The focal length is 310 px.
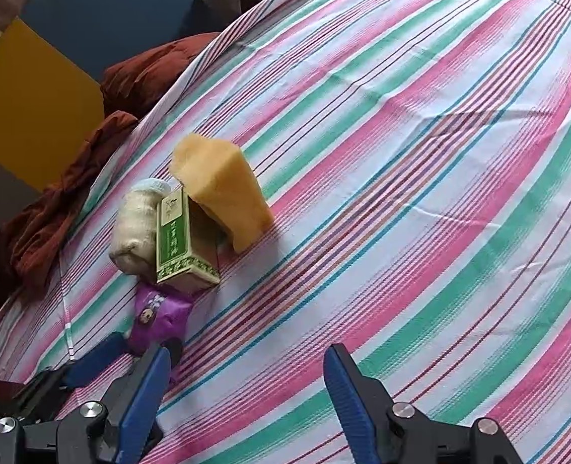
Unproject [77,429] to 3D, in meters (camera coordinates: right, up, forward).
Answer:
(-0.052, -0.050, 0.054)

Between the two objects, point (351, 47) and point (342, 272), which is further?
point (351, 47)

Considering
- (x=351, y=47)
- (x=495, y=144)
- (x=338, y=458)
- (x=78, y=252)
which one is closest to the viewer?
(x=338, y=458)

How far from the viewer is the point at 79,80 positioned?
0.631m

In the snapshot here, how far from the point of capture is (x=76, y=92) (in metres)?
0.645

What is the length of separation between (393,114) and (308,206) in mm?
93

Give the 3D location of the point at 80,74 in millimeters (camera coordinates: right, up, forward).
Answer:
(-526, 449, 623)

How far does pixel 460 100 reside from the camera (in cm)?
18.3

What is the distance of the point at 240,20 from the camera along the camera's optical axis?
0.324 metres

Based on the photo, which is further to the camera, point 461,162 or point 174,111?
point 174,111

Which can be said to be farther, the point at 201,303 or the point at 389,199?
the point at 201,303

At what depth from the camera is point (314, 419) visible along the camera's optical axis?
0.139 metres

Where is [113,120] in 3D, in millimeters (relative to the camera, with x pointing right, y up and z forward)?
(-203, 143, 319)

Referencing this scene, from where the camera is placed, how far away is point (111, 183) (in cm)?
32.6

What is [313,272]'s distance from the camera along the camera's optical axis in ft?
0.588

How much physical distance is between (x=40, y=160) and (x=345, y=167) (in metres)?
0.907

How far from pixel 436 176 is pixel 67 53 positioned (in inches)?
35.16

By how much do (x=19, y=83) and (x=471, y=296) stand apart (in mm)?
1006

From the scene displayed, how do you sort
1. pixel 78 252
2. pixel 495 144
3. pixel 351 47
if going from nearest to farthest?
1. pixel 495 144
2. pixel 351 47
3. pixel 78 252

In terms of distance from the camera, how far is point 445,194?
0.163m

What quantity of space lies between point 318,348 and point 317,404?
1.21 inches

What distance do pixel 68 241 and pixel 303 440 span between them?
35.5 cm

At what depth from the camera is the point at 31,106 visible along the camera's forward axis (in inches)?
23.31
